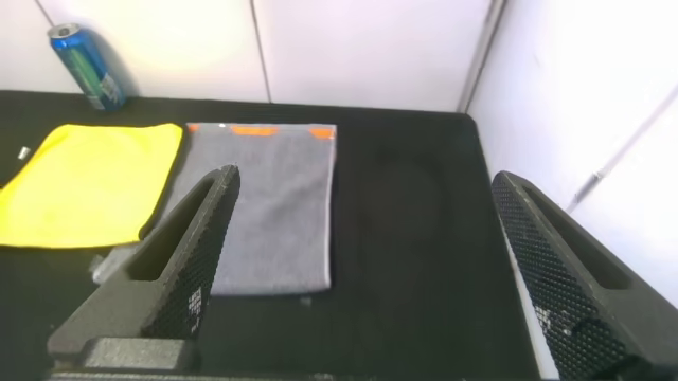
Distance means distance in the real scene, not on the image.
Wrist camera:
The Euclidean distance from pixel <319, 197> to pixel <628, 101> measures 400 millimeters.
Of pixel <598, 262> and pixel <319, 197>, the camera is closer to pixel <598, 262>.
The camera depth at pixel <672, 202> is 271 millimeters.
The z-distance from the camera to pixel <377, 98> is 724 millimeters.
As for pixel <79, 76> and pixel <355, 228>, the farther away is pixel <79, 76>.
